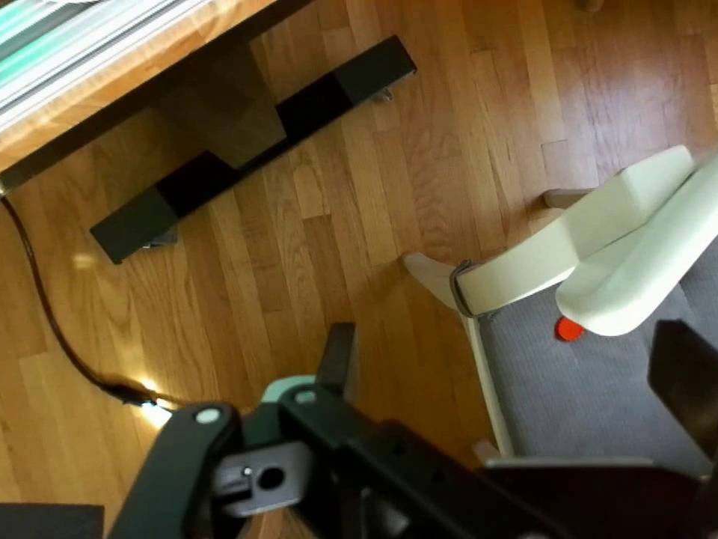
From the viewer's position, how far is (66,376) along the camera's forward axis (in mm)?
1124

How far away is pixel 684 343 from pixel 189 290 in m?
1.07

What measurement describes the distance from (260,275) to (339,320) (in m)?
0.18

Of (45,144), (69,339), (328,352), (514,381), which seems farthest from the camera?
(69,339)

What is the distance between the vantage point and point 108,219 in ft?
3.21

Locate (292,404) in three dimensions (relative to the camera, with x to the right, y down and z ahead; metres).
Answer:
(-0.013, 0.028, 0.114)

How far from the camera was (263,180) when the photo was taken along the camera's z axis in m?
1.12

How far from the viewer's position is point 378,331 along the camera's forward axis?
114.1cm

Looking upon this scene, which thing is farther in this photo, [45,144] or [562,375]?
[562,375]

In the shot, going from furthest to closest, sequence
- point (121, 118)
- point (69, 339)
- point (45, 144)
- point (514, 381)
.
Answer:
point (69, 339), point (514, 381), point (121, 118), point (45, 144)

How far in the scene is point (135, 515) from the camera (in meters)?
0.09

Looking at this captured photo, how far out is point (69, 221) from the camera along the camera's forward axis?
1107 millimetres

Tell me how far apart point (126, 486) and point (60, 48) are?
104.2 cm

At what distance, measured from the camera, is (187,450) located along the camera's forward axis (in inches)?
3.96

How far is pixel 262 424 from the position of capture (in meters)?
0.12

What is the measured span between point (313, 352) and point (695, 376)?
3.388 ft

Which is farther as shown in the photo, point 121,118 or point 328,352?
point 121,118

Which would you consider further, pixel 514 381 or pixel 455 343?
pixel 455 343

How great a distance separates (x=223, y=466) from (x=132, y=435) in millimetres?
1165

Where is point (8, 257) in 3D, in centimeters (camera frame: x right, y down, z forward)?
(-66.2, -2.2, 110.5)

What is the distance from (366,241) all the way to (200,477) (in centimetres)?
104.2

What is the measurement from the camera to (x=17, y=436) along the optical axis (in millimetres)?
1132

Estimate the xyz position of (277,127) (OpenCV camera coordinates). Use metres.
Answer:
(-0.117, -0.207, 0.815)
